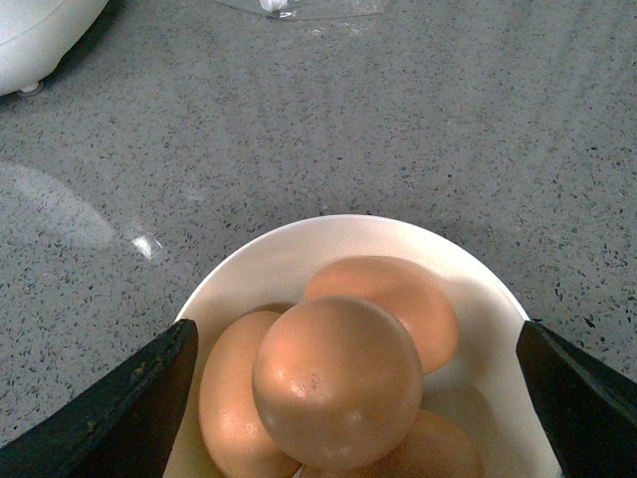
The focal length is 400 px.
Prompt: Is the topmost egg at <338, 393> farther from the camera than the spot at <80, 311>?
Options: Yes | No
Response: No

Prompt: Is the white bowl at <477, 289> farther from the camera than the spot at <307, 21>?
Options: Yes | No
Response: No

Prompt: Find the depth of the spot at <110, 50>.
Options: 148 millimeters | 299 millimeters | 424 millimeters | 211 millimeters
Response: 299 millimeters

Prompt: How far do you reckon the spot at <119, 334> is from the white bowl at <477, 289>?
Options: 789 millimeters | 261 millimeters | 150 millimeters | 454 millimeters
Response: 150 millimeters

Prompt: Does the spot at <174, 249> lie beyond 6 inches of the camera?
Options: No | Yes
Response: Yes

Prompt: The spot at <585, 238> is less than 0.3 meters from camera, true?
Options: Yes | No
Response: Yes

